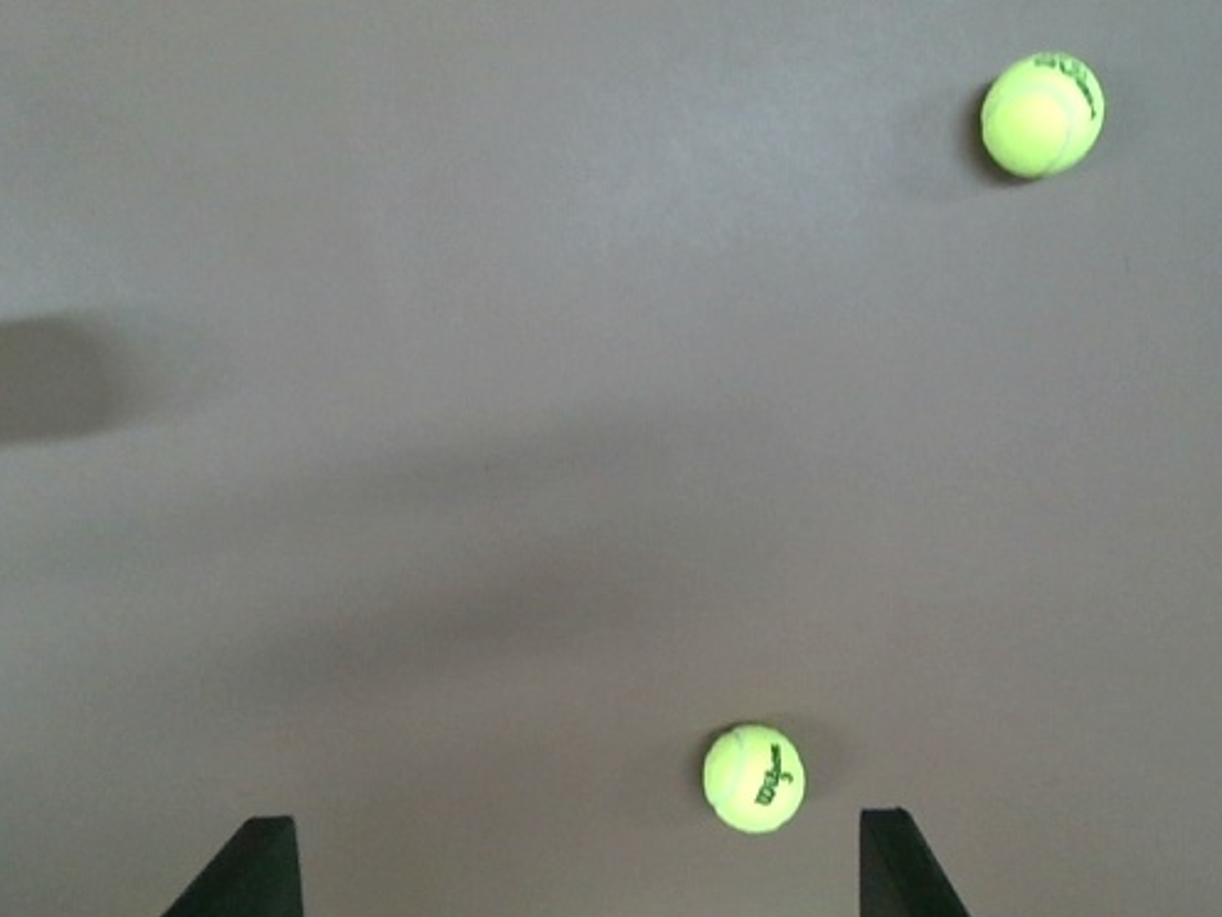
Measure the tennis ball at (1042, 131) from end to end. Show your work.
Real size ≈ 6.7 cm
Edge pixels: (1042, 52), (1042, 176)
Size in pixels = 176 - 52 = 124 px
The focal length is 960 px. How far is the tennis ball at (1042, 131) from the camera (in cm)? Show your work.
Distance from the camera = focal length × real size / size in pixels = 960 × 6.7 / 124 = 51.9 cm
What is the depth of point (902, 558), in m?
0.65
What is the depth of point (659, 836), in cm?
69.5
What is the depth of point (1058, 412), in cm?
62.5
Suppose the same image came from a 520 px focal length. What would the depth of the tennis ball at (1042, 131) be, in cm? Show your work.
Distance from the camera = focal length × real size / size in pixels = 520 × 6.7 / 124 = 28.1 cm
